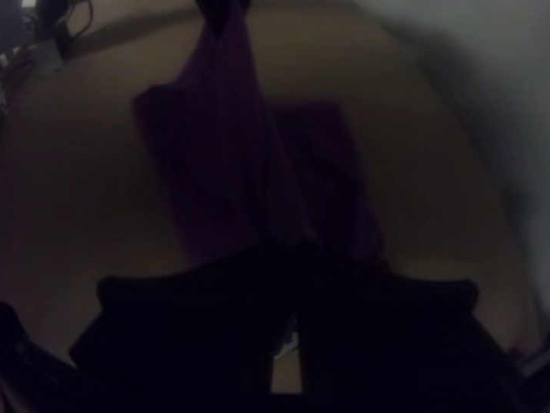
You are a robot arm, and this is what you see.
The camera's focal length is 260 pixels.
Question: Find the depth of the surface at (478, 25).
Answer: 0.319 m

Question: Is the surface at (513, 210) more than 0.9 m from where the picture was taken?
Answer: no

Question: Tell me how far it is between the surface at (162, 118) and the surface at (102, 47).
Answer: 0.264 m

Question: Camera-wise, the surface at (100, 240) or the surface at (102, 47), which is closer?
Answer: the surface at (100, 240)

